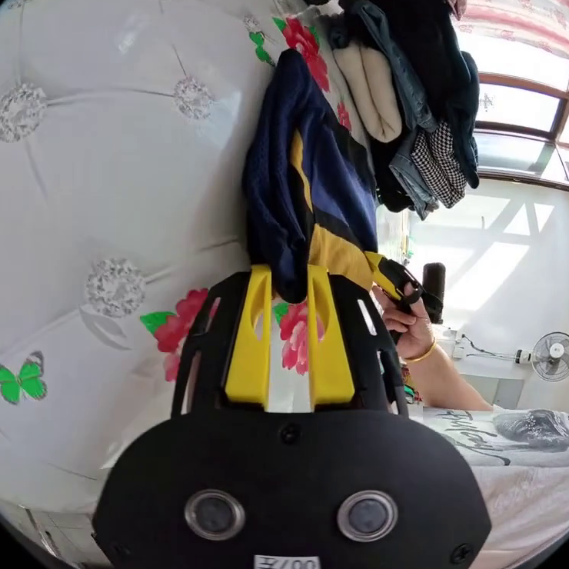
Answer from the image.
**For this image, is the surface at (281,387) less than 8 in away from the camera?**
No

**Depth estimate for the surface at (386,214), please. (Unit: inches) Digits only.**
33.1

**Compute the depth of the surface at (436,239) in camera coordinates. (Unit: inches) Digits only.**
73.7

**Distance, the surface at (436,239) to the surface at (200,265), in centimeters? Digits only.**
241.2

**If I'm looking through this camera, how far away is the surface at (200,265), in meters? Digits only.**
0.152

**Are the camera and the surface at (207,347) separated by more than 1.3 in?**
Yes

